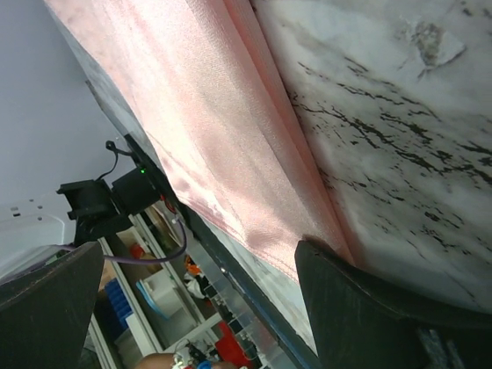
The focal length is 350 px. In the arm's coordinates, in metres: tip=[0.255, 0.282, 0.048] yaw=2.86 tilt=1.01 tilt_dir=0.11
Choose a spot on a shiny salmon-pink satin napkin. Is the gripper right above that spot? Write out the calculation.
Shiny salmon-pink satin napkin: at (186, 56)
Where the gripper would land: (262, 206)
Offset right in the picture ≈ -0.056 m
Offset up in the picture ≈ 0.042 m
Picture right, in the arm's axes = (cos(yaw), sin(yaw)) = (cos(2.86), sin(2.86)) = (-0.961, 0.278)
Picture up, in the arm's axes = (-sin(yaw), cos(yaw)) = (-0.278, -0.961)
Move = offset right * picture right + offset up * picture up = -0.056 * (-0.961, 0.278) + 0.042 * (-0.278, -0.961) = (0.042, -0.056) m
Goal = tip + move = (0.255, 0.282) + (0.042, -0.056) = (0.297, 0.226) m
Distance to move = sqrt(0.042^2 + (-0.056)^2) = 0.070 m
Lined up (within 0.02 m)? 0.070 >= 0.02, so no
